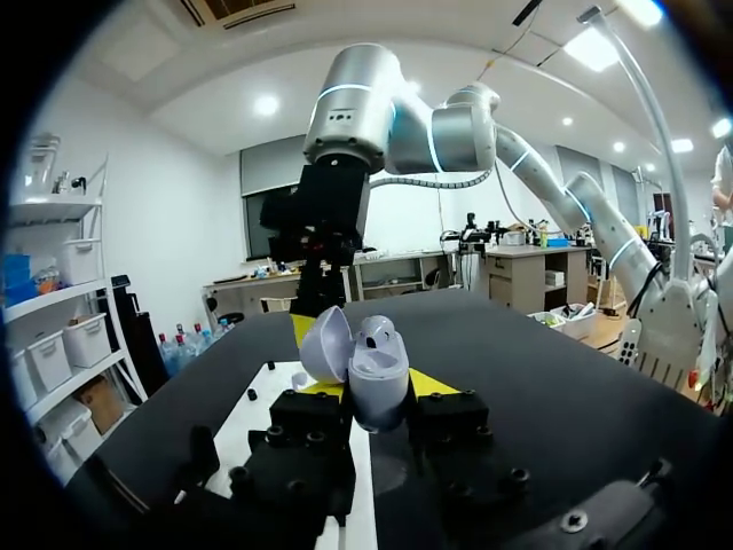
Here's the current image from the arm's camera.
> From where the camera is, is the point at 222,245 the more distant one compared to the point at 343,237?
Yes
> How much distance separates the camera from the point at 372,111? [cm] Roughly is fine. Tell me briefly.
21 cm from the camera.
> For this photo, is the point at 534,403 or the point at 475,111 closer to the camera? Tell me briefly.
The point at 534,403 is closer.
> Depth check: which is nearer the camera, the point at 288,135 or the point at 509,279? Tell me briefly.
the point at 509,279
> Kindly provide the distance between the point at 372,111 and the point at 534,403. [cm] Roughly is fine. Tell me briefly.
Roughly 34 cm in a straight line.
